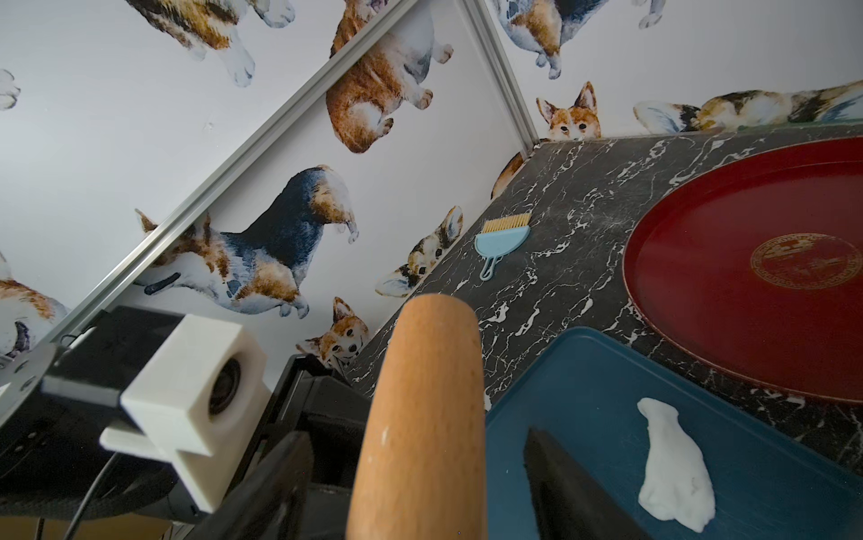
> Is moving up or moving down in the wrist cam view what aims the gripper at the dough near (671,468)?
down
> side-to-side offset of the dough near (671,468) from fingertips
22.0 cm to the right
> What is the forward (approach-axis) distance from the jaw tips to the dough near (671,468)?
10.4 cm
